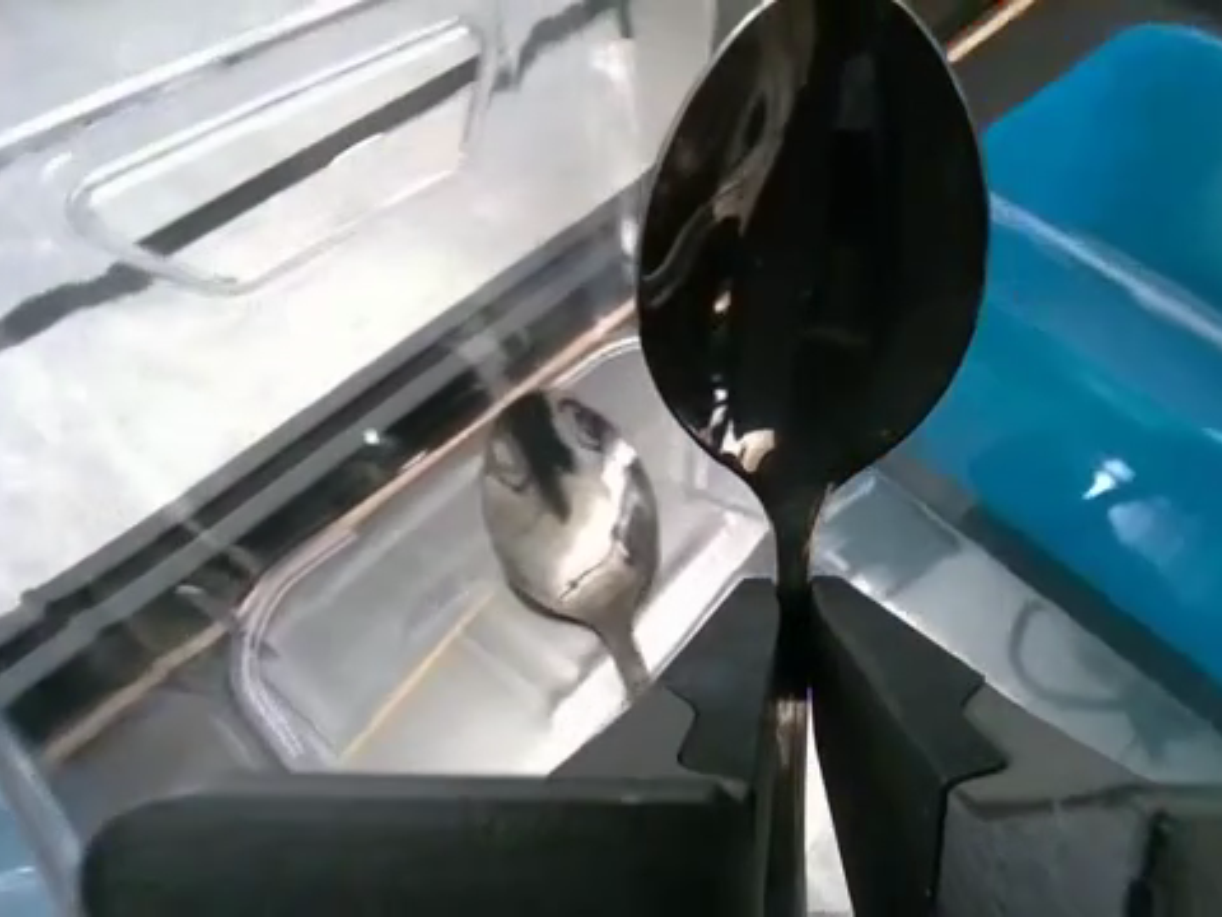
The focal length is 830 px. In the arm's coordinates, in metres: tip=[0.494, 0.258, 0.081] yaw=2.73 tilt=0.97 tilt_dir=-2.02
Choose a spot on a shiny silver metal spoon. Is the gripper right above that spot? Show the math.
Shiny silver metal spoon: at (810, 243)
Spot straight below the gripper: (785, 610)
Gap right in the picture ≈ 0.000 m
Gap up in the picture ≈ 0.030 m
Picture right, in the arm's axes = (cos(yaw), sin(yaw)) = (cos(2.73), sin(2.73)) = (-0.916, 0.400)
Picture up, in the arm's axes = (-sin(yaw), cos(yaw)) = (-0.400, -0.916)
Move = gap right × picture right + gap up × picture up = 0.000 × (-0.916, 0.400) + 0.030 × (-0.400, -0.916) = (-0.012, -0.027) m
Target = tip + move = (0.494, 0.258) + (-0.012, -0.027) = (0.482, 0.231) m
Length of the move = √((-0.012)² + (-0.027)²) = 0.030 m
Lined up (within 0.02 m)? 0.030 ≥ 0.02, so no
